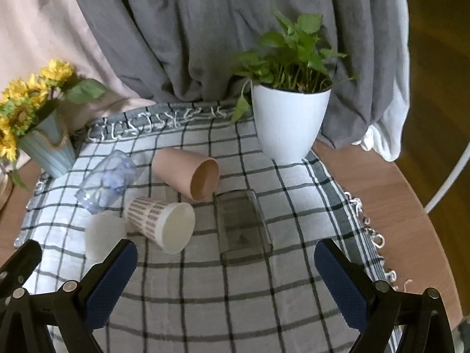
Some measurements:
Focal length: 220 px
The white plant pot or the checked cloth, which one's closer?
the checked cloth
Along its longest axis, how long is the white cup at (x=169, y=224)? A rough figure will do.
10 cm
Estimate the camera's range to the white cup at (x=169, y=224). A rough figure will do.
26 cm
